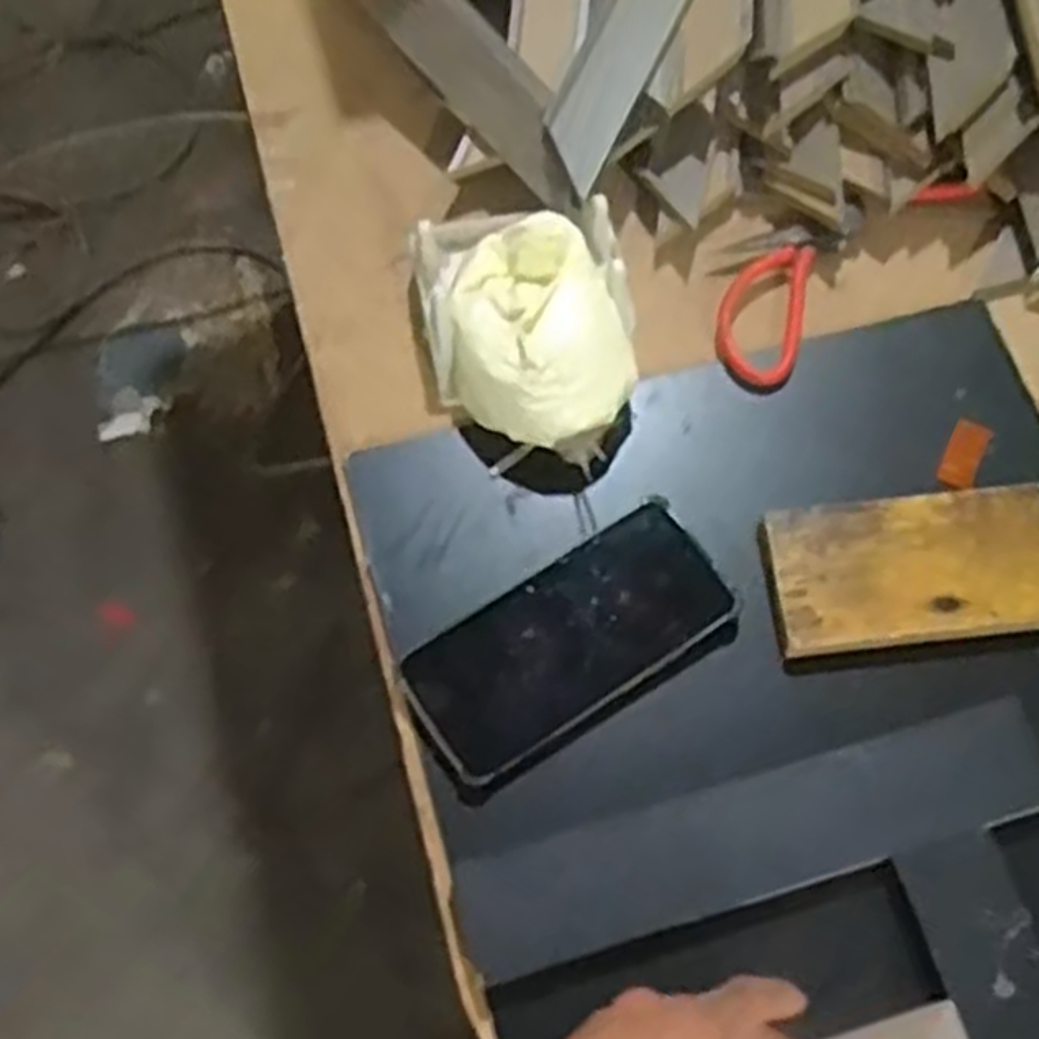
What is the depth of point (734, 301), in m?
0.632
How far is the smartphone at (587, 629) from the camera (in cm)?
55.9
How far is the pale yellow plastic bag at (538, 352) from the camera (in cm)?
60.1
